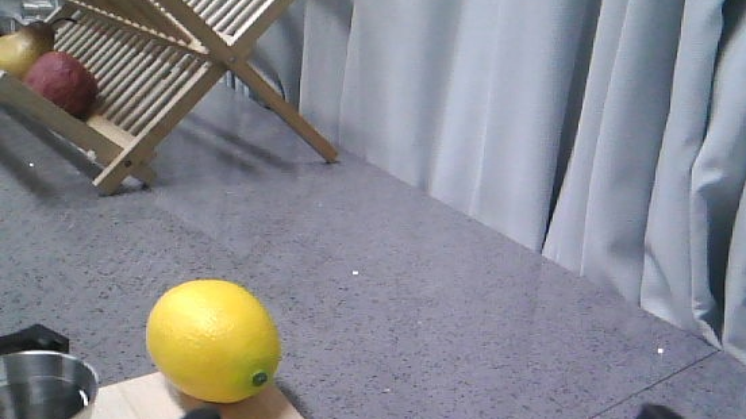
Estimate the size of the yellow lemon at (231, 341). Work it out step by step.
Real size ≈ 7.2 cm
Opposite edges: (146, 341), (279, 341)
Size in pixels = 279 - 146 = 133 px
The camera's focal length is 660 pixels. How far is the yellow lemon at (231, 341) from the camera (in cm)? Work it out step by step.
Depth = focal length × real size / size in pixels = 660 × 7.2 / 133 = 35.7 cm
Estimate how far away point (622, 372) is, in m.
0.500
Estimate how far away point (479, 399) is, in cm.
44.8
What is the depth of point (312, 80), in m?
0.927
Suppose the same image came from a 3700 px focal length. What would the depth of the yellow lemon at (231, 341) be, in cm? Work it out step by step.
Depth = focal length × real size / size in pixels = 3700 × 7.2 / 133 = 200.3 cm
